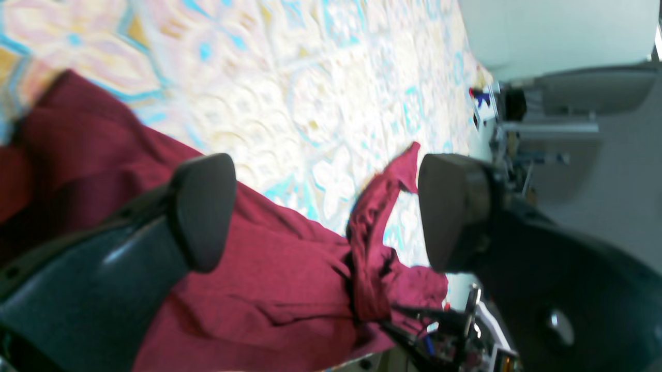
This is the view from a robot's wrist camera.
Question: Does the camera see point (354, 108) from a shorter distance than point (500, 203)?
A) No
B) Yes
Answer: A

Question: From the camera's point of view, which is nearer: point (235, 159) or point (304, 274)?
A) point (304, 274)
B) point (235, 159)
Answer: B

Question: Does point (359, 68) or point (182, 119) sit farther from the camera?
A) point (182, 119)
B) point (359, 68)
Answer: B

Question: Estimate the camera's range to point (230, 317).
A) 434mm
B) 204mm
C) 95mm
Answer: B

